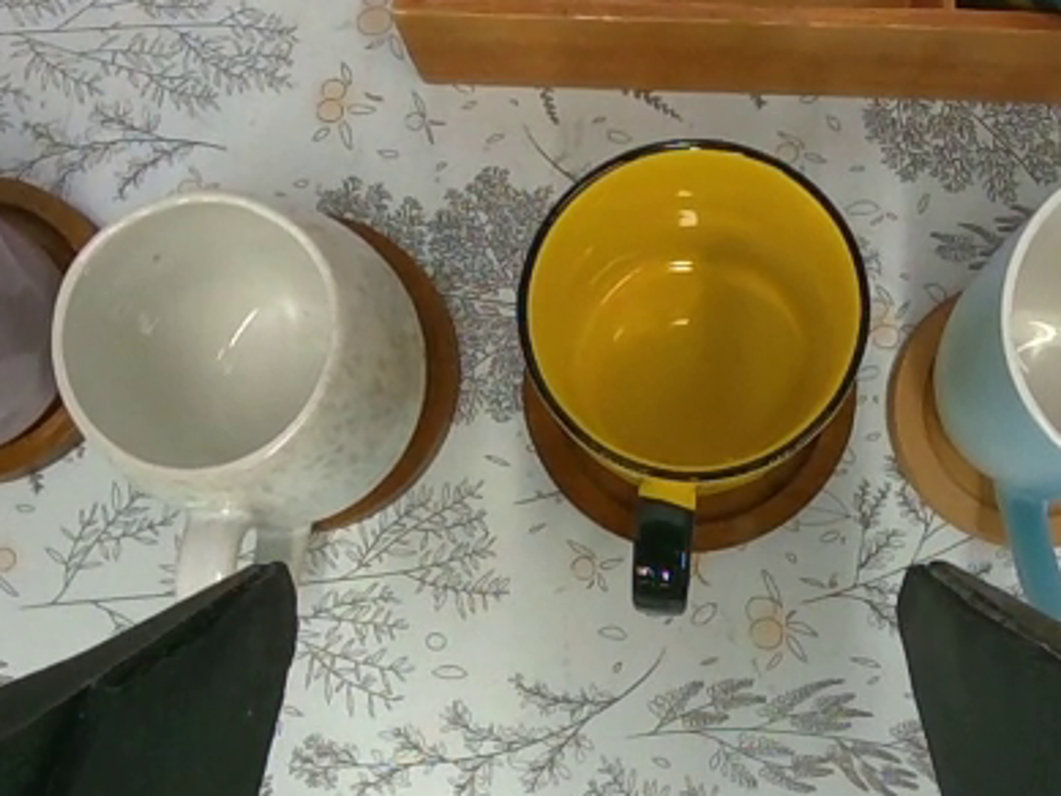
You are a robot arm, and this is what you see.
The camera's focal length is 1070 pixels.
Operator: Does the white cup @ <238, 347> measure wider than 13 centimetres across? Return a boolean.
Robot: false
Operator: please estimate depth for the round brown wooden coaster @ <443, 328>
Robot: roughly 36.3 centimetres
